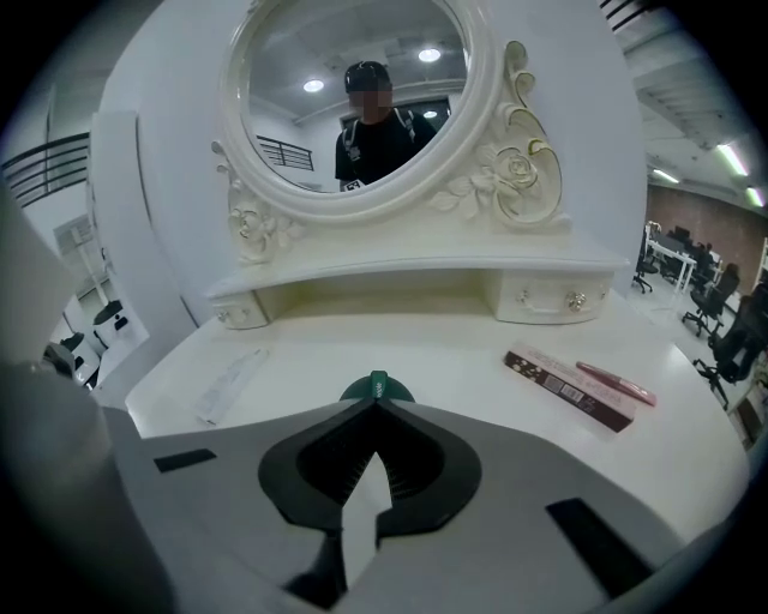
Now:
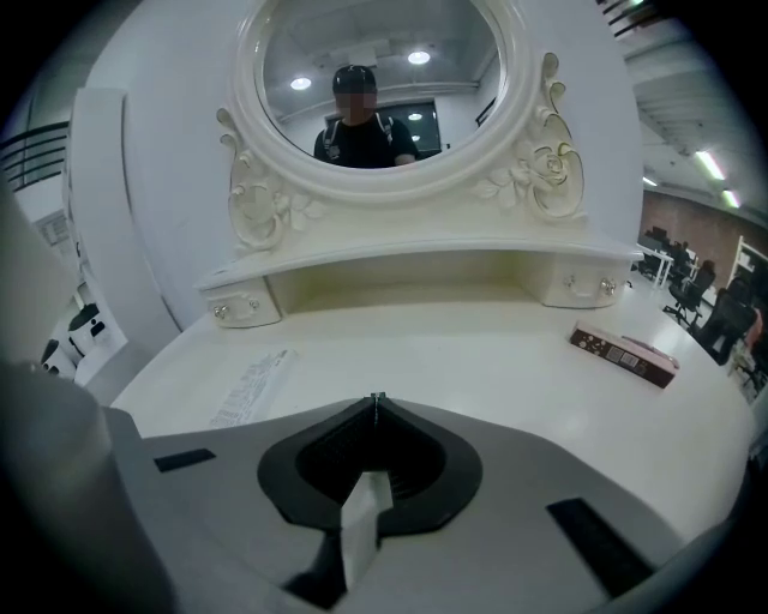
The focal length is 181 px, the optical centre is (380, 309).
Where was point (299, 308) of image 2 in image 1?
[283, 315]
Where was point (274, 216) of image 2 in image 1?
[264, 235]
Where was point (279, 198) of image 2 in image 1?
[267, 220]
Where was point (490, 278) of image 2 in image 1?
[455, 290]
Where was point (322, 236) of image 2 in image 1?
[303, 253]
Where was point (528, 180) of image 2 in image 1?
[492, 186]
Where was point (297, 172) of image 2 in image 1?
[278, 199]
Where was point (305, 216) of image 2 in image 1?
[288, 236]
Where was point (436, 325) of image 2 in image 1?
[378, 336]
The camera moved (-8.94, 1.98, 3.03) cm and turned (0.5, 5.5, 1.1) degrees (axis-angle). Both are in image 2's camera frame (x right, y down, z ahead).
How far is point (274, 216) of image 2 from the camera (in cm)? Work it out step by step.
Match in image 1: (264, 235)
Lens distortion: too large to triangulate
Depth ~ 28.8 cm
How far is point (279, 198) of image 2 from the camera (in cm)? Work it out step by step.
Match in image 1: (267, 220)
Lens distortion: too large to triangulate
Depth ~ 27.3 cm
